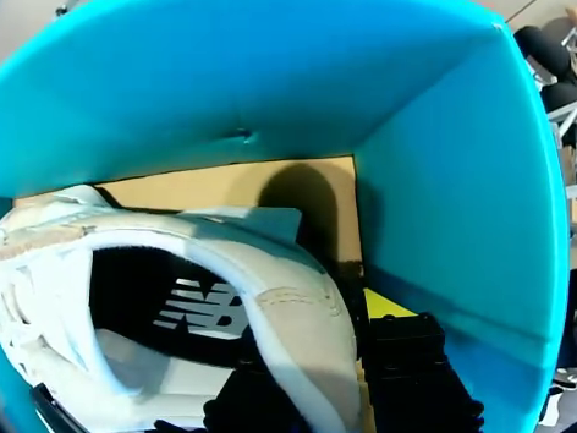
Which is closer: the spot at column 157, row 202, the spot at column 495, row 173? The spot at column 495, row 173.
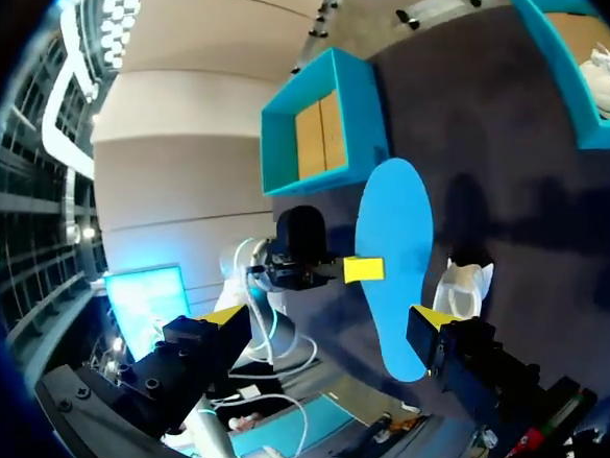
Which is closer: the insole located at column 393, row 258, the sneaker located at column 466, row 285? The insole.
